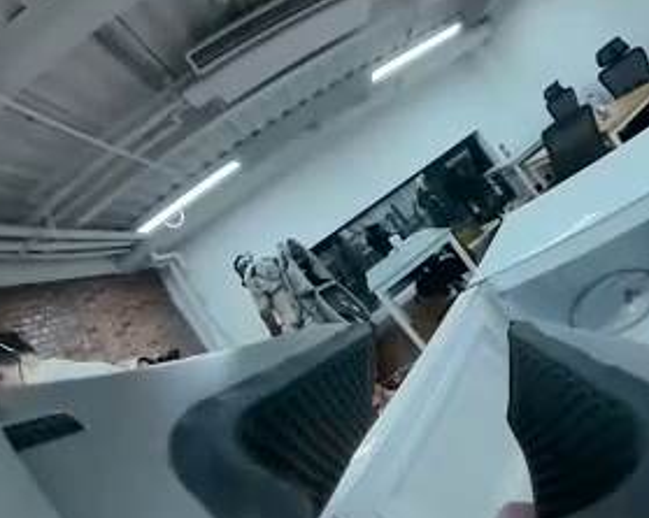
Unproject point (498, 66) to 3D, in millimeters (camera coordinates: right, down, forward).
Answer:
(2179, -2463, 3635)

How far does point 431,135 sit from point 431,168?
15.71 inches

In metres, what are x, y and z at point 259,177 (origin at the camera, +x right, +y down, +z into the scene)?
(-0.783, -0.919, 4.160)

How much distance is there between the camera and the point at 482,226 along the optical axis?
387.6 cm

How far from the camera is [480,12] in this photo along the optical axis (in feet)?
10.388

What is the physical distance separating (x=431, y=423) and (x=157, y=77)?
2.935 m

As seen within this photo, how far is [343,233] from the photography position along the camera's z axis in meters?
4.148

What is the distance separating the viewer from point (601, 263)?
559 mm

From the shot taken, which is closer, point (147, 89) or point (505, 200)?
point (147, 89)

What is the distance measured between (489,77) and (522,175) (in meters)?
1.362

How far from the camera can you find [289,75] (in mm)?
2897

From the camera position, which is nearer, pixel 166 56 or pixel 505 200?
pixel 166 56

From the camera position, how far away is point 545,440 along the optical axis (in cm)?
7.3

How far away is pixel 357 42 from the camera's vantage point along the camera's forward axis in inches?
114.89

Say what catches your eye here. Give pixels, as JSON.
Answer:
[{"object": "door", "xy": [412, 493]}]

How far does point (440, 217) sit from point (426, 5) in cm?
238.2

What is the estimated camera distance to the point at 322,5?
211.8 cm

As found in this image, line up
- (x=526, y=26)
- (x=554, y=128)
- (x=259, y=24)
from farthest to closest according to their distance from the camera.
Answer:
(x=526, y=26) → (x=259, y=24) → (x=554, y=128)
